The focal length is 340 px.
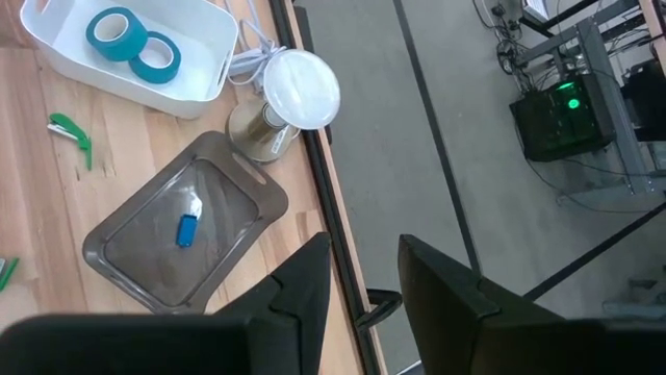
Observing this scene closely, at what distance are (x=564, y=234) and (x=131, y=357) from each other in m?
3.289

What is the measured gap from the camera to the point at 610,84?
2302 millimetres

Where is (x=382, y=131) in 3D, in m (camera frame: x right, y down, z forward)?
(0.272, -0.323, 1.911)

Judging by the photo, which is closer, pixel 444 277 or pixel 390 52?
pixel 444 277

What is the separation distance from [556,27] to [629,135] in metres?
1.353

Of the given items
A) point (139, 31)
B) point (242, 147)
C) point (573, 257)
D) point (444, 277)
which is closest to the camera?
point (444, 277)

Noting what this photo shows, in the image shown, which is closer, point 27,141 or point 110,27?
point 27,141

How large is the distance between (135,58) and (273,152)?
0.692 feet

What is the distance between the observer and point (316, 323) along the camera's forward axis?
0.078 meters

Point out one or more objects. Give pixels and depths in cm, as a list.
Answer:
- small blue stapler [187, 230]: 42.2 cm
- grey tray [136, 266]: 40.3 cm

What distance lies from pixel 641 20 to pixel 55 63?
3569mm

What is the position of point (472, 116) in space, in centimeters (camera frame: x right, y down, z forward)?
(99.2, -52.1, 240.9)

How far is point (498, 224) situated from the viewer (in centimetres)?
228.5

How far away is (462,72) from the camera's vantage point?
2470 mm

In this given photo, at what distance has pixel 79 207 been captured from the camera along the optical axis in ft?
1.268

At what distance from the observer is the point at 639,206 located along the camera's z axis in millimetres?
3573

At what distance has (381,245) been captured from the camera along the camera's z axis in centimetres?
173.0

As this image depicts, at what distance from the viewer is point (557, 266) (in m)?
2.554
